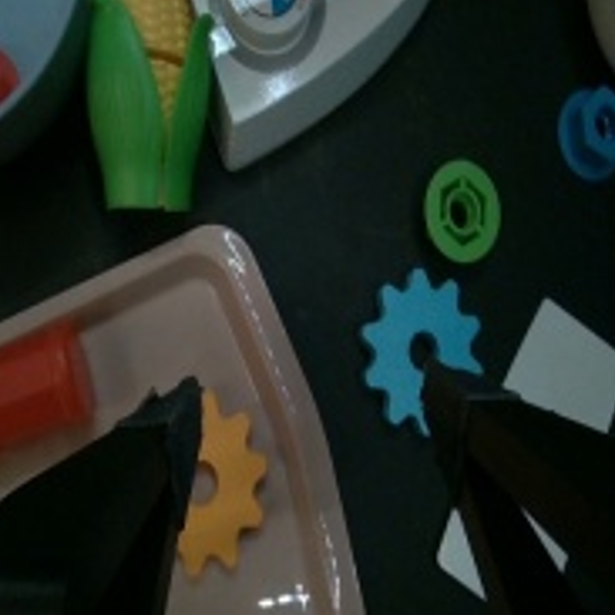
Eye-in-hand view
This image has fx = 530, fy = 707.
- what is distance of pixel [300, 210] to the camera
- 22.7 cm
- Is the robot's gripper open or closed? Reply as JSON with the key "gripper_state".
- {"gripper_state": "open"}
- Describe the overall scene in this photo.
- A dark surface holds an assortment of colourful plastic pieces, including toothed wheels, small round parts and a toy ear of corn, along with some flat white pieces. A pale tray sits at the lower left with a couple of items in it, and part of a bowl shows in the top left corner. Dark gripper fingers reach in from the bottom edge.
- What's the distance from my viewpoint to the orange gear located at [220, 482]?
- 20.3 cm
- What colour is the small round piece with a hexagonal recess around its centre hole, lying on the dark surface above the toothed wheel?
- It is green.
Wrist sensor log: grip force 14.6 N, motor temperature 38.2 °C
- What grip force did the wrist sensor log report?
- The reported grip force was 14.6 N.
